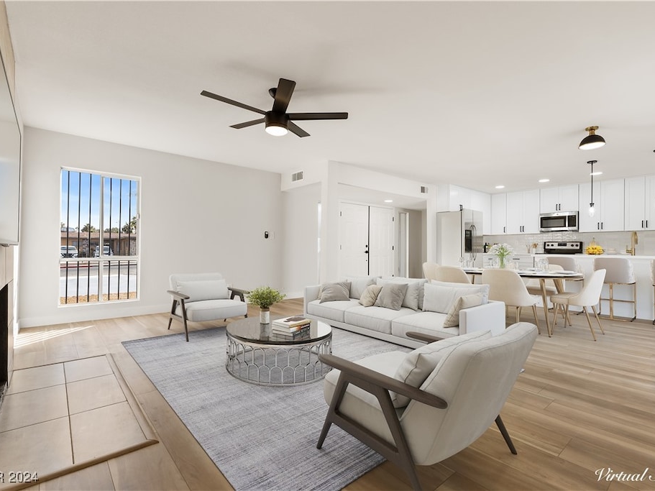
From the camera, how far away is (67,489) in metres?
1.71

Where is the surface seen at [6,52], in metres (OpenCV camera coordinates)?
(-2.23, -1.35, 2.51)

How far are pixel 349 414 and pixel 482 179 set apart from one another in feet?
21.6

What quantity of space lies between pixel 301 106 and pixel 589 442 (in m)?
3.70

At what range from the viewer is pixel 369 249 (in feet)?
28.3

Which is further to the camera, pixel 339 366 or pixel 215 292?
pixel 215 292

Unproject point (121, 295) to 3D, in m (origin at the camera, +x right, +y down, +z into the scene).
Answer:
(-3.33, 0.80, 5.74)

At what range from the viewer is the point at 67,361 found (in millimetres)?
3525

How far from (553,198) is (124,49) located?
8.39m

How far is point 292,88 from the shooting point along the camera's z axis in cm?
286

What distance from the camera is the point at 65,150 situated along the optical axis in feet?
16.7

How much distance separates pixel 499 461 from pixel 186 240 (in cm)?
561

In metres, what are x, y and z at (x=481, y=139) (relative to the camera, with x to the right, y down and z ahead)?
(2.11, -1.45, 4.65)

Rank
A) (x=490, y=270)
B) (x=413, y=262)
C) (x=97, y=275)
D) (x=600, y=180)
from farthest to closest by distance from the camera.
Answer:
(x=413, y=262) > (x=600, y=180) > (x=97, y=275) > (x=490, y=270)

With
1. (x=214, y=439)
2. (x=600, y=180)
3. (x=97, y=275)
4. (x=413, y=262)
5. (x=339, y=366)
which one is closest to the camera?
(x=339, y=366)

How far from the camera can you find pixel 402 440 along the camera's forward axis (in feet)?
5.09

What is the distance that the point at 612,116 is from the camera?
373 cm

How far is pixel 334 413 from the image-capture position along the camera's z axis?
1.91 metres

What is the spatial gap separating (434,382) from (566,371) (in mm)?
2607

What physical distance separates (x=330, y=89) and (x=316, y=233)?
182 inches

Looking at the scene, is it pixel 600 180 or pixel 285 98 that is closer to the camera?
pixel 285 98

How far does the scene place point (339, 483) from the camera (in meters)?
1.71

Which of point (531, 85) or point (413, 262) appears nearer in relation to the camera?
point (531, 85)
